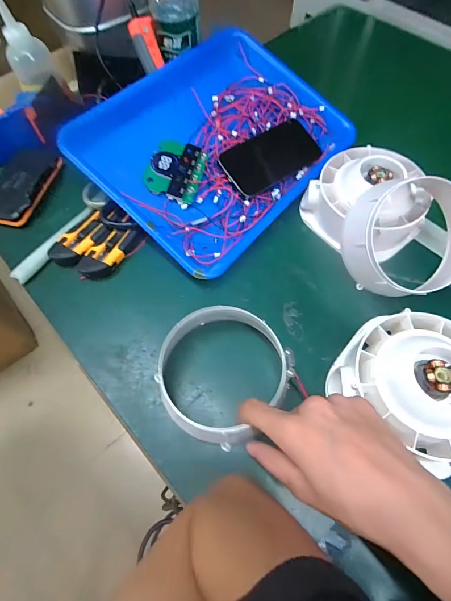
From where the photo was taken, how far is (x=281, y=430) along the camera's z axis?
0.226 metres

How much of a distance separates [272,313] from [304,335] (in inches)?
1.69

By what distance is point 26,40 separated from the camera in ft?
1.416

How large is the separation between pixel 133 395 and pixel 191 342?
0.079 meters

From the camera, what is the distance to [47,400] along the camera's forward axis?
1.056 meters

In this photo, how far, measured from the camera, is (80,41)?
18.70 inches

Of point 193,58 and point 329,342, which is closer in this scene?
point 329,342

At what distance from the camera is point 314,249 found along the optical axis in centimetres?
41.0

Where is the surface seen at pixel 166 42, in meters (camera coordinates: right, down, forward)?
(-0.080, -0.351, 0.446)

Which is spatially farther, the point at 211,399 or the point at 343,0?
the point at 343,0

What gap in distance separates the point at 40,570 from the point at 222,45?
1267 millimetres

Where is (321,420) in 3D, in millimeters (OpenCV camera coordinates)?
(65, 81, 221)

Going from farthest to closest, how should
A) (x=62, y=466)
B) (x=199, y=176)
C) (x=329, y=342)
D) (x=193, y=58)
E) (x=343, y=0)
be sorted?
(x=62, y=466) > (x=343, y=0) > (x=193, y=58) > (x=199, y=176) > (x=329, y=342)

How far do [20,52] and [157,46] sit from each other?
7.11 inches

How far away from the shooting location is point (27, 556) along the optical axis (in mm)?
890

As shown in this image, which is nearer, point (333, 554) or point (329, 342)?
point (333, 554)

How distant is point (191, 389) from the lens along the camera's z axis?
334mm

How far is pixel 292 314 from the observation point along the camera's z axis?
37.1 cm

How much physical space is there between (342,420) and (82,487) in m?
1.052

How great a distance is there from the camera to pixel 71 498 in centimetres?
97.9

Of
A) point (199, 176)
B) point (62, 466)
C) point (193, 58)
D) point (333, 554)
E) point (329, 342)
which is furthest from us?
point (62, 466)

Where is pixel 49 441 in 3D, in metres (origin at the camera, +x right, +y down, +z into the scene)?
(-0.543, 0.434, 1.014)

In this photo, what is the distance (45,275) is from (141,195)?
0.151 metres
